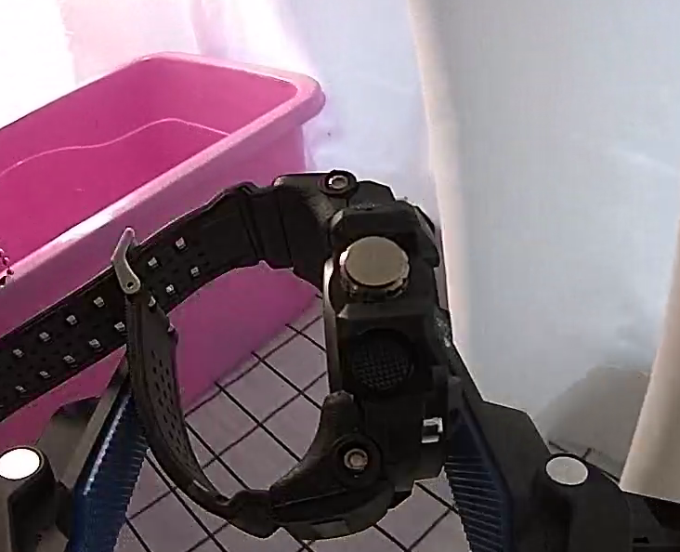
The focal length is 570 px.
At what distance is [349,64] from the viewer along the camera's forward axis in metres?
0.362

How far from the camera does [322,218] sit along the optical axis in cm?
10.4

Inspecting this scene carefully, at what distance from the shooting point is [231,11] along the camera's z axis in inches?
15.72

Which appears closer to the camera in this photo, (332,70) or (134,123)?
(332,70)

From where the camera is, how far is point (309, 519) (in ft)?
0.286

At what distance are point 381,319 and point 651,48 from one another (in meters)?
0.230

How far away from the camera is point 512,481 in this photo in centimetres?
7.9

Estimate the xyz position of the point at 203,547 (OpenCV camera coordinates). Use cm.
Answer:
(-8.1, 17.1, 32.1)

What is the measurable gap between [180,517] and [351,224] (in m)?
0.310

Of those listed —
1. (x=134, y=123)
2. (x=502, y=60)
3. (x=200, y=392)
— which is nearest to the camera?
(x=502, y=60)

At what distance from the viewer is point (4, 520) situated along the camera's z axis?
0.062 meters

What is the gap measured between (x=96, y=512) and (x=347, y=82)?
13.54 inches

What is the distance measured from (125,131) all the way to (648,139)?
1.432 feet

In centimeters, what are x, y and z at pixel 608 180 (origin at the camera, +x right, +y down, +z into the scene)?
(14.0, -4.6, 27.1)

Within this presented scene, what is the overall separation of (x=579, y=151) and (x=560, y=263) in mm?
58

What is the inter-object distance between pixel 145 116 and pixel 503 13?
0.392 metres

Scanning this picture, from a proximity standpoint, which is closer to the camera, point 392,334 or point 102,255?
point 392,334

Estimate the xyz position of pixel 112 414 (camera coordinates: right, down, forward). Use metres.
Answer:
(-0.037, 0.024, 0.089)

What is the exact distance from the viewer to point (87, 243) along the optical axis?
261 millimetres

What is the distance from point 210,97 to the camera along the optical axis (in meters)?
0.455

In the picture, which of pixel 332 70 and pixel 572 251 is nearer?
pixel 572 251

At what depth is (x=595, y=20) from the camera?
0.724 feet

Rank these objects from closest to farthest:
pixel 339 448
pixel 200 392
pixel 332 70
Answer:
pixel 339 448, pixel 332 70, pixel 200 392
